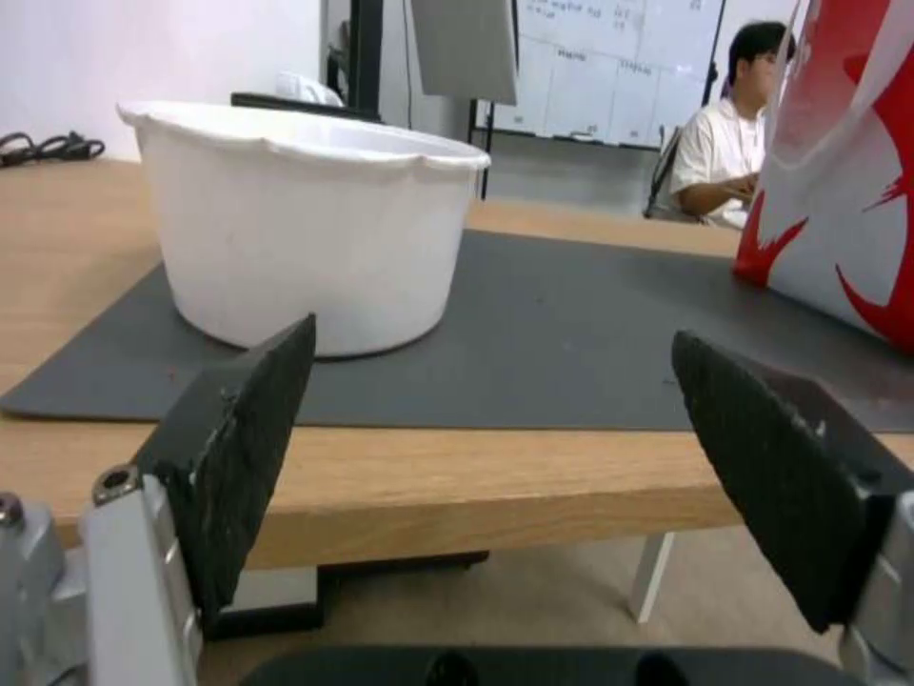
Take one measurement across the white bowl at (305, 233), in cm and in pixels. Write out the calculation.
Actual span ≈ 17.9 cm
Edges: (158, 217), (457, 250)
Apparent span = √((457 - 158)² + (250 - 217)²) = 301 px
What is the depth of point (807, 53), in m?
0.437
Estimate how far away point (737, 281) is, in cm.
58.0
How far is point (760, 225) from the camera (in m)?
0.564
